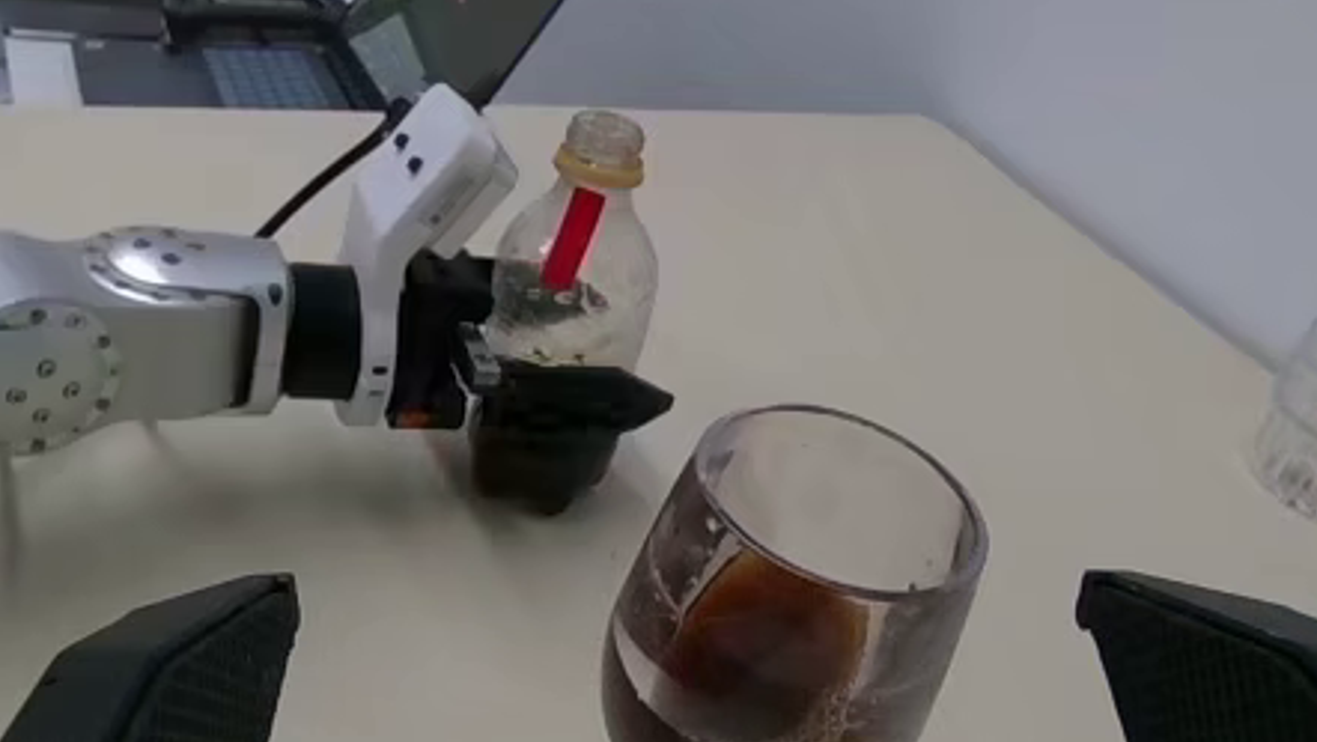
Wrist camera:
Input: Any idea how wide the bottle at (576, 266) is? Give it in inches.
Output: Something like 2 inches.
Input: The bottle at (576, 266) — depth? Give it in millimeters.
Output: The depth is 421 millimeters.
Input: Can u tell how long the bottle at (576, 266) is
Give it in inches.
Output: It's 4 inches long.
